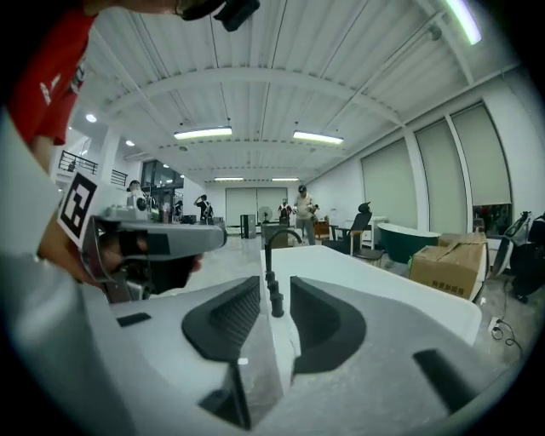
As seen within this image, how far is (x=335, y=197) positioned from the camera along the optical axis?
4.34 meters

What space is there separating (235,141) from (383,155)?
3.83 meters

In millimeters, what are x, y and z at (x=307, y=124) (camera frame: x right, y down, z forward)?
(750, -1986, 2438)

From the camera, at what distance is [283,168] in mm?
5012

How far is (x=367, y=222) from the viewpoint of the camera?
5.365 ft

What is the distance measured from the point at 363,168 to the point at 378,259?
3074 mm

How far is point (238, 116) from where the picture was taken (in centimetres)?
213.5

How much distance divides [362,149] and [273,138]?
8.376 ft

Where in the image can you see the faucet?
[270,255]

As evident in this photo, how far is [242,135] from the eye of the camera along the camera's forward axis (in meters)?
2.81

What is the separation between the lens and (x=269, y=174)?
5.16 meters

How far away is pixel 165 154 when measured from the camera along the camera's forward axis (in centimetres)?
302.7

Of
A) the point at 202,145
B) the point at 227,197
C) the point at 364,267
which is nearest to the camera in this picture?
the point at 364,267

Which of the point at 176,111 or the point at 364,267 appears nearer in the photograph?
the point at 364,267

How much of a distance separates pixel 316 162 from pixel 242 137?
2.80 meters

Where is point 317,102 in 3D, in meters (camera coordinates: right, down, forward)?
(0.775, -2.006, 1.793)

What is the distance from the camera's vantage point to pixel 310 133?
7.500 feet

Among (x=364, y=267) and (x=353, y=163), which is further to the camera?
(x=353, y=163)
